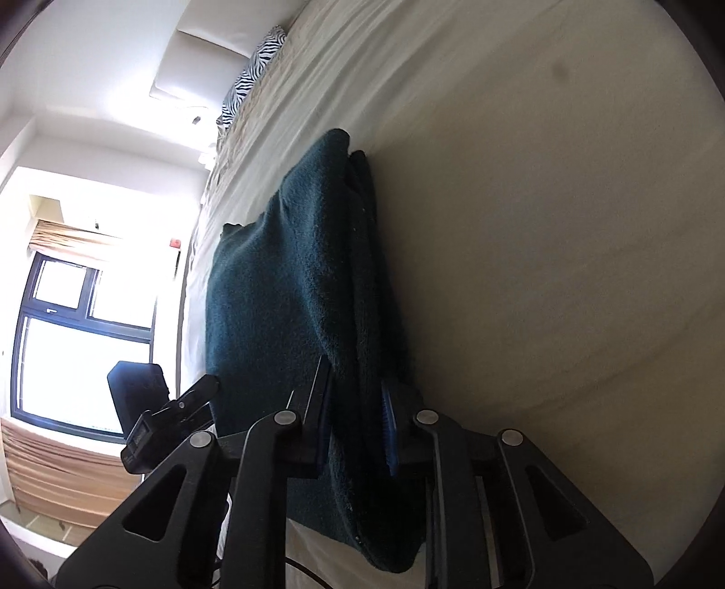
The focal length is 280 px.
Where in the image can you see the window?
(68, 345)

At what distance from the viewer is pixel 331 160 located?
0.147 meters

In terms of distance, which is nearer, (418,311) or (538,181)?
(538,181)

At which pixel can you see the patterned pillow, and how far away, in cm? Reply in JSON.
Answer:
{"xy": [254, 77], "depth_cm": 94.3}

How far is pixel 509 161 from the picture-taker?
0.112 metres

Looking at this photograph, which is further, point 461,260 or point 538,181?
point 461,260

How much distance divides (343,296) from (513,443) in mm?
87

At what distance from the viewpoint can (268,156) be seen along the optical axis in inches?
16.35

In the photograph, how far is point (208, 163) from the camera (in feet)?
5.764

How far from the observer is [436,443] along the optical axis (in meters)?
0.065

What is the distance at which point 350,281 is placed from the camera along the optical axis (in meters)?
0.124

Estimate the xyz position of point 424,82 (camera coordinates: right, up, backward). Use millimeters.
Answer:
(52, 159, -163)

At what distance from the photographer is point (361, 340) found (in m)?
0.111

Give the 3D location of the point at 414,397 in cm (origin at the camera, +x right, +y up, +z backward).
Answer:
(2.0, -3.6, -8.9)

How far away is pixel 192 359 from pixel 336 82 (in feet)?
2.257

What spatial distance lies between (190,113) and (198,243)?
1.300 meters

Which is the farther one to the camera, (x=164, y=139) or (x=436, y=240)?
(x=164, y=139)

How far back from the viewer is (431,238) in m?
0.146

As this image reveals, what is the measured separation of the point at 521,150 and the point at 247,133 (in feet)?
2.645
